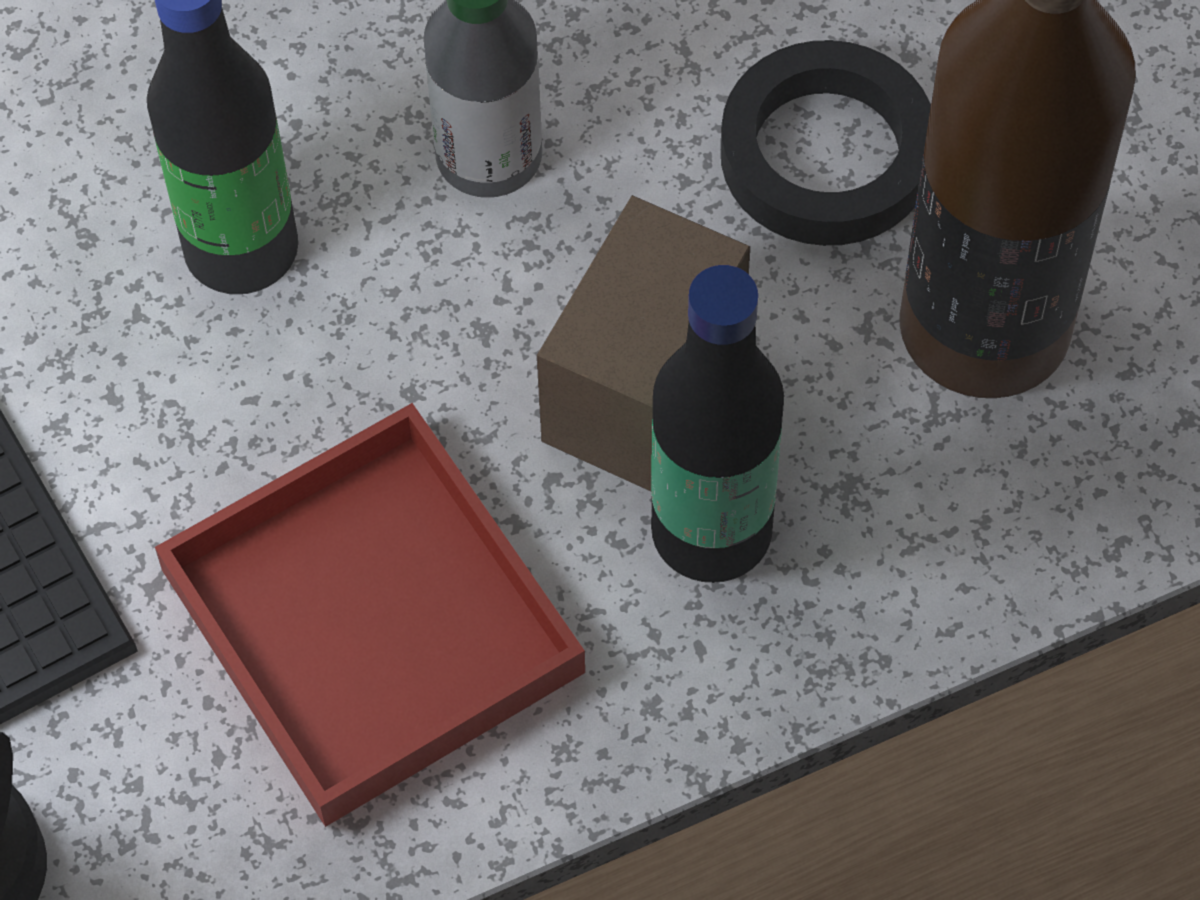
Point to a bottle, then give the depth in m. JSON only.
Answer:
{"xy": [716, 436], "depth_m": 1.438}

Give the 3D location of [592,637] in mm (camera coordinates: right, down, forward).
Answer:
(-4, 91, 1556)

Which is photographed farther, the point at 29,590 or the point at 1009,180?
the point at 29,590

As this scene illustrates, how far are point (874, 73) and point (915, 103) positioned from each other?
0.091 feet

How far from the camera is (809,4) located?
172.4 cm

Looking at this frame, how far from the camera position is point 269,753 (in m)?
1.531

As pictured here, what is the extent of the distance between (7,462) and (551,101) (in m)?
0.347

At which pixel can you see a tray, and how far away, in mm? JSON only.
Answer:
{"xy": [370, 612], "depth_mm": 1560}

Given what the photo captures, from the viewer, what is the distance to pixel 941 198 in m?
1.482

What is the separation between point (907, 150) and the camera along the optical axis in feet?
5.423

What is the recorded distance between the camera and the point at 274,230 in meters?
1.609

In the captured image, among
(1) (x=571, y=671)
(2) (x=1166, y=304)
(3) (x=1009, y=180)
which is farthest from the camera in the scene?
(2) (x=1166, y=304)

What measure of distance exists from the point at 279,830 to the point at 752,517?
26.8 centimetres

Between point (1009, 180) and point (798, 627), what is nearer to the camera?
point (1009, 180)

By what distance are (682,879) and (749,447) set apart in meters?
1.069

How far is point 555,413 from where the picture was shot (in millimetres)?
1568

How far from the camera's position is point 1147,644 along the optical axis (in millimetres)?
2549

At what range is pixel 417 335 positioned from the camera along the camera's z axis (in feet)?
5.360

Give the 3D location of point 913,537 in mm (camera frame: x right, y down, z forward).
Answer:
(155, 43, 1579)
